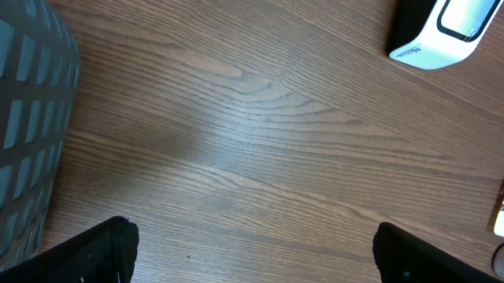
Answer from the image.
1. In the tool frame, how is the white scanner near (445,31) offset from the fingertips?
right by 230 mm, up by 58 mm and forward by 260 mm
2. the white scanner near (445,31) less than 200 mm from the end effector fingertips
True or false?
false
